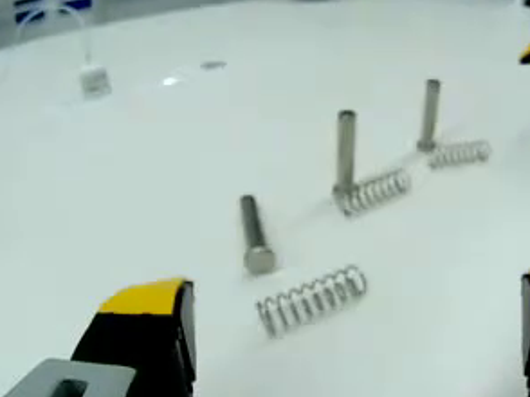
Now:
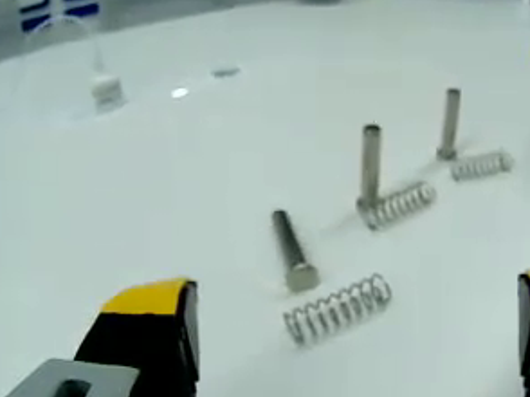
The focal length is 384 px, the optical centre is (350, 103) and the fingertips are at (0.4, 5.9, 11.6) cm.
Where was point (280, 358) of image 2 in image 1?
[252, 348]
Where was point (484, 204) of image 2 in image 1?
[461, 193]
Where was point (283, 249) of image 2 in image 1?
[249, 234]
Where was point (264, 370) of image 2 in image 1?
[239, 361]
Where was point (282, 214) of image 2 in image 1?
[250, 199]
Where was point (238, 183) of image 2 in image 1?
[215, 170]
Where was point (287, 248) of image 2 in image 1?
[252, 232]
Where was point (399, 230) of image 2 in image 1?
[374, 217]
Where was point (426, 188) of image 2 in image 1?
[402, 176]
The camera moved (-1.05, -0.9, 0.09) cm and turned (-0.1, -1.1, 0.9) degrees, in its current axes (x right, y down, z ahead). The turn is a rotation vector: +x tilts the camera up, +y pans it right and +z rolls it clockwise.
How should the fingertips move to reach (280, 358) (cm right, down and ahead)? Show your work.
Match in image 1: (252, 348)
Lens distortion: too large to triangulate
Estimated depth ≈ 14.2 cm
Right of the camera ≈ -3.1 cm
Down from the camera ≈ 11.4 cm
From the fingertips = (right, down, depth) - fingertips = (-3.1, 11.4, 14.2) - (0.4, 5.9, 11.6) = (-3.5, 5.5, 2.6) cm
Between the fingers? no
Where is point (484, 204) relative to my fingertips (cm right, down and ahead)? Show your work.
Match in image 1: (461, 193)
Lens distortion: too large to triangulate
Estimated depth ≈ 24.8 cm
Right of the camera ≈ 9.3 cm
Down from the camera ≈ 7.0 cm
From the fingertips = (right, down, depth) - fingertips = (9.3, 7.0, 24.8) - (0.4, 5.9, 11.6) = (8.9, 1.1, 13.2) cm
Between the fingers? no
